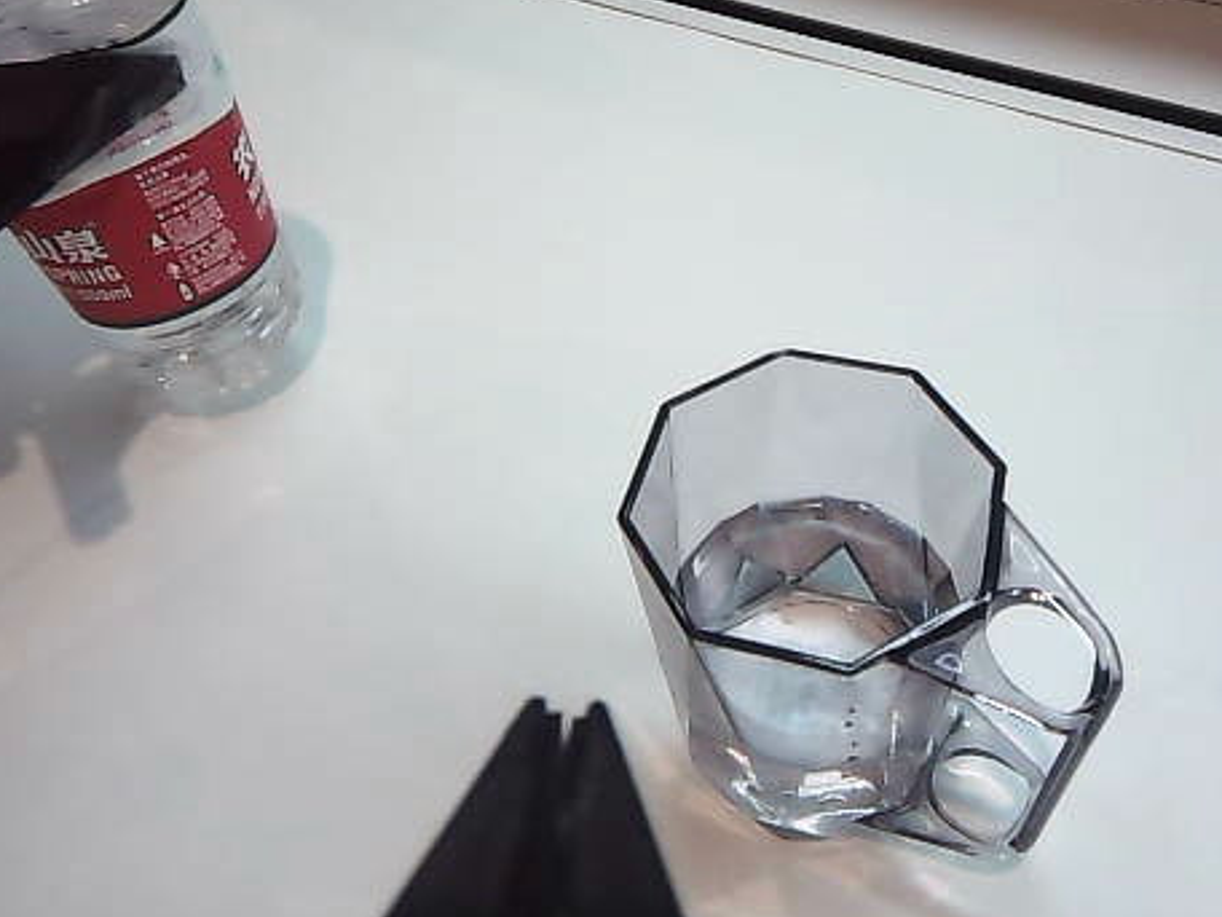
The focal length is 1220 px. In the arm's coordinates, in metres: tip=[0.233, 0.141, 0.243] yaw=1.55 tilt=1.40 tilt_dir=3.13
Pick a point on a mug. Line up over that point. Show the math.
Mug: at (845, 577)
Going straight down, the gripper lands: below the picture
Offset right in the picture ≈ 0.040 m
Offset up in the picture ≈ 0.150 m
Picture right, in the arm's axes = (cos(yaw), sin(yaw)) = (cos(1.55), sin(1.55)) = (0.021, 1.000)
Picture up, in the arm's axes = (-sin(yaw), cos(yaw)) = (-1.000, 0.021)
Move = offset right × picture right + offset up × picture up = 0.040 × (0.021, 1.000) + 0.150 × (-1.000, 0.021) = (-0.149, 0.043) m
Goal = tip + move = (0.233, 0.141) + (-0.149, 0.043) = (0.084, 0.184) m
Distance to move = √((-0.149)² + 0.043²) = 0.155 m
Already lined up (within 0.02 m)? 0.155 ≥ 0.02, so no
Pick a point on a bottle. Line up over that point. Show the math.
Bottle: at (108, 151)
Going straight down, the gripper lands: below the picture
Offset right in the picture ≈ -0.157 m
Offset up in the picture ≈ 0.219 m
Picture right, in the arm's axes = (cos(yaw), sin(yaw)) = (cos(1.55), sin(1.55)) = (0.021, 1.000)
Picture up, in the arm's axes = (-sin(yaw), cos(yaw)) = (-1.000, 0.021)
Move = offset right × picture right + offset up × picture up = -0.157 × (0.021, 1.000) + 0.219 × (-1.000, 0.021) = (-0.222, -0.152) m
Goal = tip + move = (0.233, 0.141) + (-0.222, -0.152) = (0.011, -0.011) m
Distance to move = √((-0.222)² + (-0.152)²) = 0.269 m
Already lined up (within 0.02 m)? 0.269 ≥ 0.02, so no
